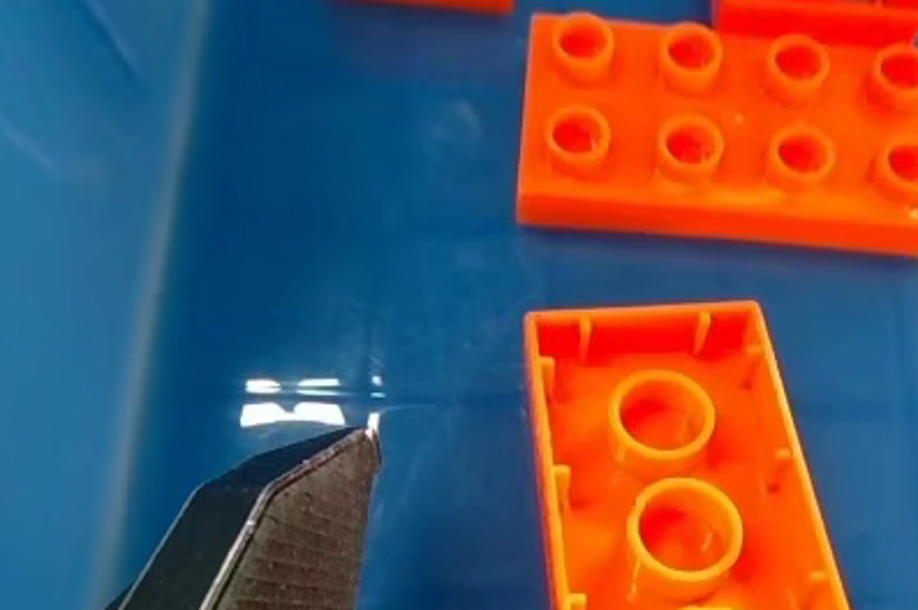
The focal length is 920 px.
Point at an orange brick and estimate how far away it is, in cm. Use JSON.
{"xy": [680, 128], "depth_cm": 14.0}
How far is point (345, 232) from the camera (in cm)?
14.5
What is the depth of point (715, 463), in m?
0.12
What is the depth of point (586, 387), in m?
0.13
